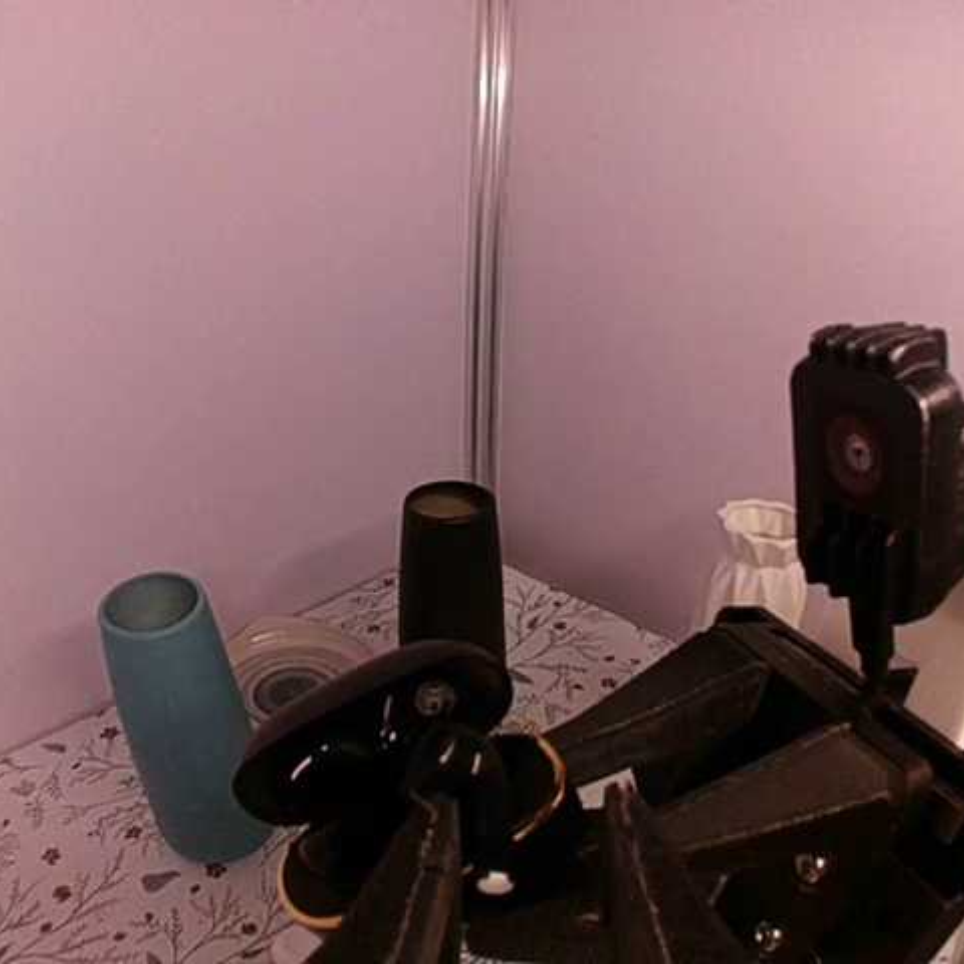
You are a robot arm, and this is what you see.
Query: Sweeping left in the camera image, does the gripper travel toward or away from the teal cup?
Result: Toward.
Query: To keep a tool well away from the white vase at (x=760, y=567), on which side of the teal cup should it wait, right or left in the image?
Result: Left.
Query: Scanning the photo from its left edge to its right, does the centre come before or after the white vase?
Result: Before.
